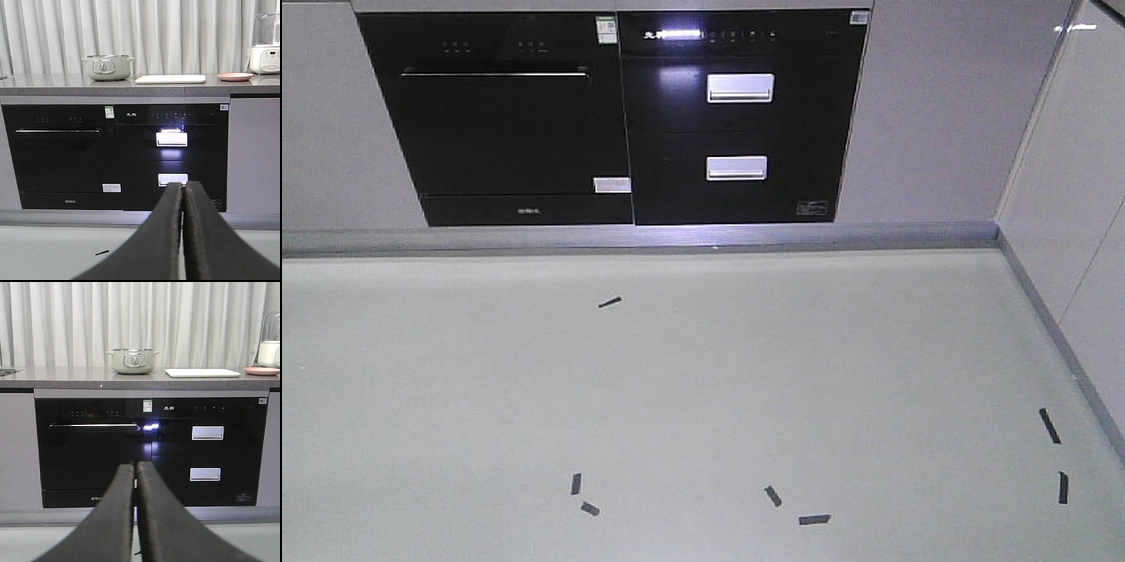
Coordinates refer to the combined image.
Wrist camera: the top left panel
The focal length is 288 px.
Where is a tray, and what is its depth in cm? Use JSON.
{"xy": [170, 79], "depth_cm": 163.5}
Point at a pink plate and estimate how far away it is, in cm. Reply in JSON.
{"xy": [235, 76], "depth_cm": 162.9}
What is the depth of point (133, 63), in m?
2.037
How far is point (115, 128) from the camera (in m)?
1.506
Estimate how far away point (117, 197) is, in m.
1.635
